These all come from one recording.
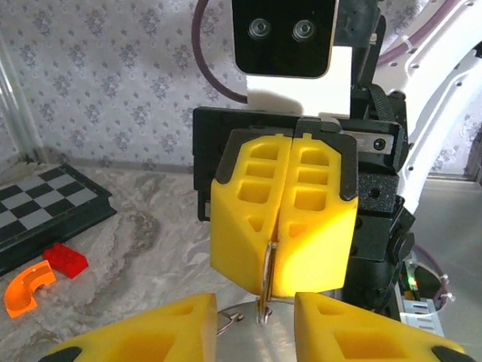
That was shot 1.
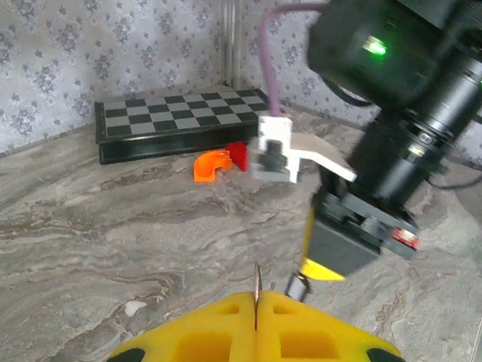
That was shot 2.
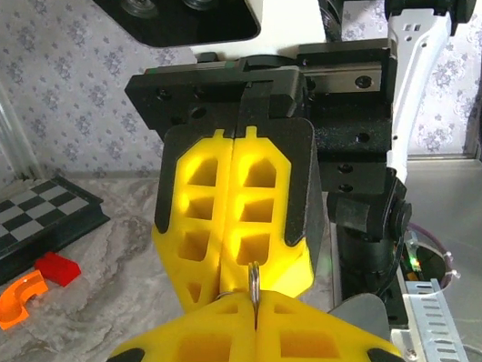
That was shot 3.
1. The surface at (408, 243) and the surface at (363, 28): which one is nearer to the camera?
The surface at (408, 243)
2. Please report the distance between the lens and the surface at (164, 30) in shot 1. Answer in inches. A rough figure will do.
27 inches
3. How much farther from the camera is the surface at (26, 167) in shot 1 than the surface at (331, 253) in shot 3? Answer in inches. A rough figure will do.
14 inches
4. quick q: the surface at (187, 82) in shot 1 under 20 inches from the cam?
No
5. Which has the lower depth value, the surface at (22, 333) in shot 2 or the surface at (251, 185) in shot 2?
The surface at (22, 333) in shot 2
